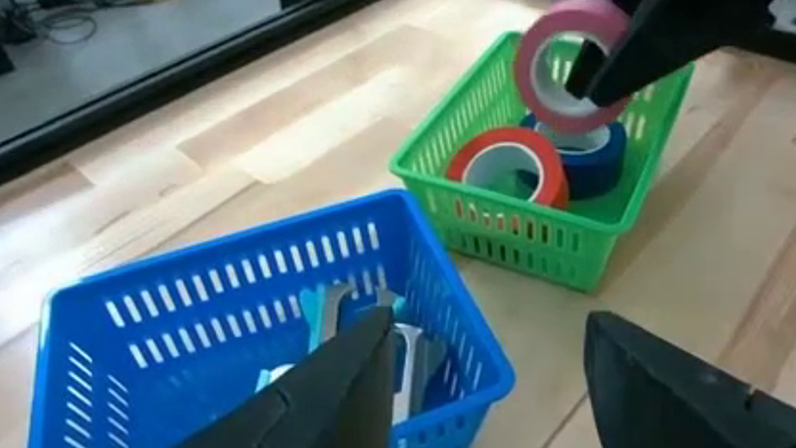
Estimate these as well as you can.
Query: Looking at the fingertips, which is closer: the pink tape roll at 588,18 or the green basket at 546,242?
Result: The green basket
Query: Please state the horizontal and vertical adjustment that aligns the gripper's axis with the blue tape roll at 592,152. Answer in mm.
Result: Right: 75 millimetres, down: 21 millimetres
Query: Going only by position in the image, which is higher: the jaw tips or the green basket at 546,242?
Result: The green basket at 546,242
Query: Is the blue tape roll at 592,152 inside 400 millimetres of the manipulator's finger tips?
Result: Yes
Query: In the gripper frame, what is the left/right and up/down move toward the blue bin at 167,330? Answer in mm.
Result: Left: 127 millimetres, down: 78 millimetres
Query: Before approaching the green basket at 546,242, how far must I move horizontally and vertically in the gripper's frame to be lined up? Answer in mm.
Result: Right: 41 millimetres, down: 49 millimetres
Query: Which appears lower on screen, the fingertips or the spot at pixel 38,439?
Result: The spot at pixel 38,439
